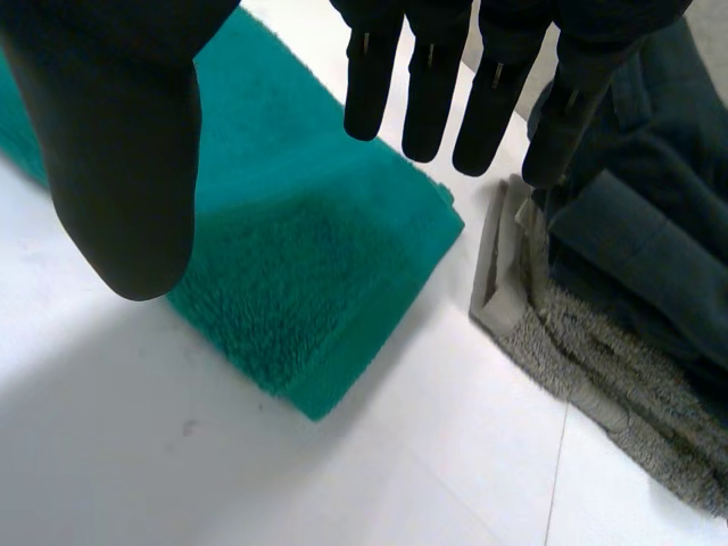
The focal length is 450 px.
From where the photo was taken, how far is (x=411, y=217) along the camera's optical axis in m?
0.26

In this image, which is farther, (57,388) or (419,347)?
(419,347)

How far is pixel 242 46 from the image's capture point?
27.5cm

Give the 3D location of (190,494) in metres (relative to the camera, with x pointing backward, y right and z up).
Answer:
(-0.127, -0.048, -0.064)

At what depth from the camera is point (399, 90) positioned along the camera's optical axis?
1.267 ft

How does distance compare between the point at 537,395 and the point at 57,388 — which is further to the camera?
the point at 537,395

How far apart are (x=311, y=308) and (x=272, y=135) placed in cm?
10.9

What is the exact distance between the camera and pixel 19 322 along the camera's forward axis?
127 millimetres

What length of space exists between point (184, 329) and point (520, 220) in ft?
0.83

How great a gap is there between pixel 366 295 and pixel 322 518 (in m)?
0.10

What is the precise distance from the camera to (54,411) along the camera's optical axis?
120mm

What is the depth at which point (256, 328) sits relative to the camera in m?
0.17

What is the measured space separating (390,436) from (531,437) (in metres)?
0.09

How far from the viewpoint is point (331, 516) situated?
14.2 centimetres

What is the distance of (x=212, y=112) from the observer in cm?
22.9

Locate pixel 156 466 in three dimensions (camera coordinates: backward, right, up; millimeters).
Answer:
(-125, -57, -56)

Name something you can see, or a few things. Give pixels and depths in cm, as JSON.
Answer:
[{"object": "grey towel", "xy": [613, 387], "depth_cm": 24.2}]

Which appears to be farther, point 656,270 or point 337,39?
point 337,39
